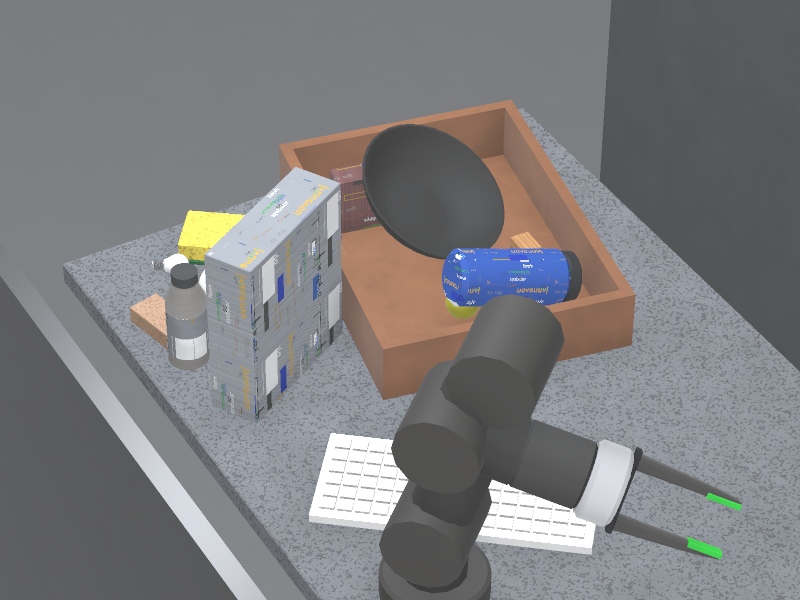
**Under 1 m from the camera, the box seen at (x=274, y=293)?**
no

**Depth to the spot at (x=510, y=539), please.**
2.81 m

**Quick check: how far is the jar seen at (x=511, y=275) from the bulb seen at (x=169, y=262)?**
0.41 m

**What's the distance from my viewpoint to the spot at (x=599, y=11)?**
4.89 m

**Let me know the depth of the jar seen at (x=511, y=275).**
3.04 m

**depth of the bowl seen at (x=431, y=191)**
3.20 m

**How much distance separates the camera from the bulb seen at (x=169, y=262)?**
3.15 m

